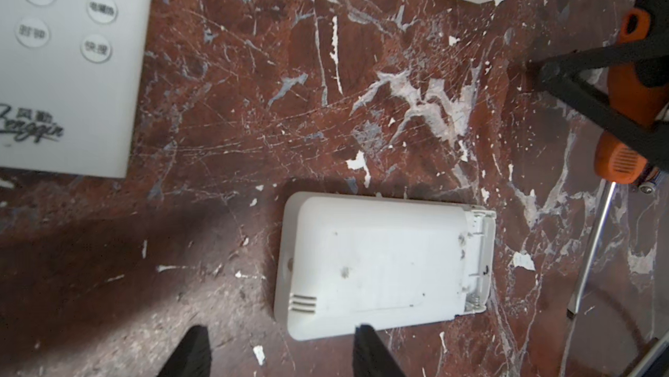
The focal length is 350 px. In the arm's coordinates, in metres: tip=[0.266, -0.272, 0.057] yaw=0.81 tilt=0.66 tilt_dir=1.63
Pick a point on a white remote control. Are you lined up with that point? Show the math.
White remote control: pixel (380, 263)
Going straight down, the gripper lands at: (219, 287)
Gap right in the picture ≈ 0.067 m
Gap up in the picture ≈ 0.003 m
Picture right, in the arm's axes = (cos(yaw), sin(yaw)) = (cos(0.81), sin(0.81)) = (0.689, 0.724)
Picture up, in the arm's axes = (-sin(yaw), cos(yaw)) = (-0.724, 0.689)
Move = gap right * picture right + gap up * picture up = 0.067 * (0.689, 0.724) + 0.003 * (-0.724, 0.689) = (0.044, 0.051) m
Goal = tip + move = (0.266, -0.272) + (0.044, 0.051) = (0.310, -0.221) m
Distance to move = sqrt(0.044^2 + 0.051^2) = 0.067 m
Lined up (within 0.02 m)? 0.067 >= 0.02, so no
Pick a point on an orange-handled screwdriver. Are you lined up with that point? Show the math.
Orange-handled screwdriver: pixel (622, 159)
Going straight down, the gripper lands at: (219, 287)
Gap right in the picture ≈ 0.221 m
Gap up in the picture ≈ 0.042 m
Picture right, in the arm's axes = (cos(yaw), sin(yaw)) = (cos(0.81), sin(0.81)) = (0.689, 0.724)
Picture up, in the arm's axes = (-sin(yaw), cos(yaw)) = (-0.724, 0.689)
Move = gap right * picture right + gap up * picture up = 0.221 * (0.689, 0.724) + 0.042 * (-0.724, 0.689) = (0.122, 0.189) m
Goal = tip + move = (0.266, -0.272) + (0.122, 0.189) = (0.388, -0.083) m
Distance to move = sqrt(0.122^2 + 0.189^2) = 0.225 m
Lined up (within 0.02 m)? 0.225 >= 0.02, so no
